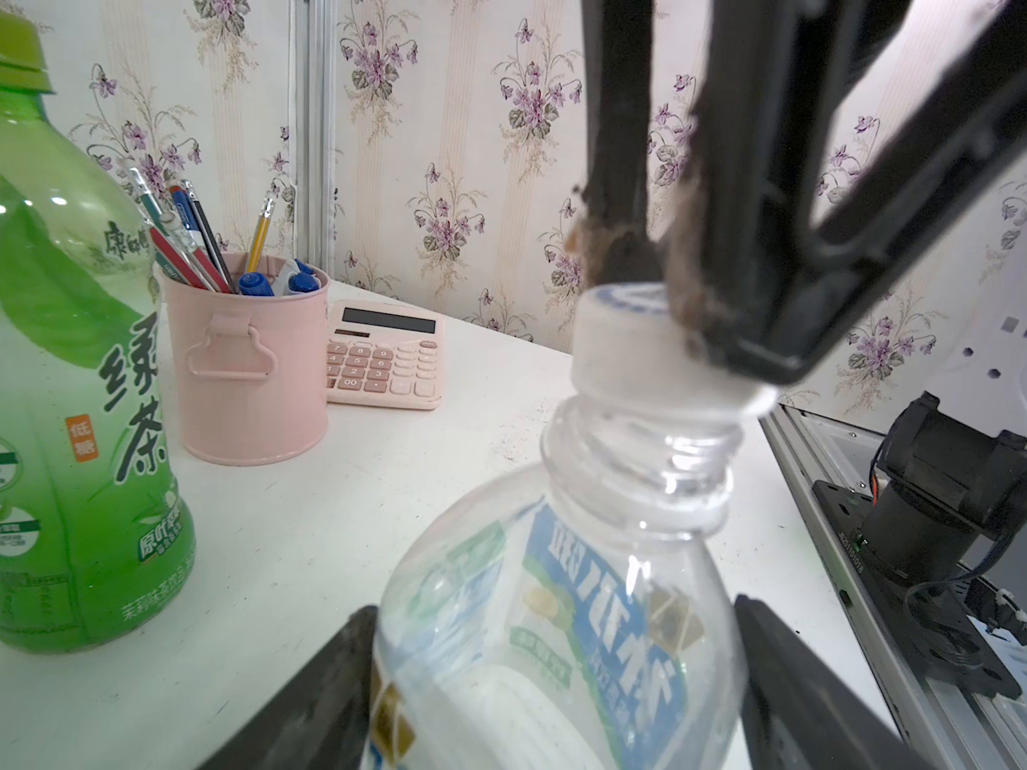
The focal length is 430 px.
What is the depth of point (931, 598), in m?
0.330
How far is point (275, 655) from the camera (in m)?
0.200
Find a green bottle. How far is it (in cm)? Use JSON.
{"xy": [81, 533], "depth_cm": 16.6}
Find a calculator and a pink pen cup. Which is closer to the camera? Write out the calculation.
Calculator: pixel (385, 341), depth: about 46.4 cm
Pink pen cup: pixel (248, 343), depth: about 26.3 cm
Comparison: 26.3 < 46.4
Answer: pink pen cup
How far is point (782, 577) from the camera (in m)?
0.334
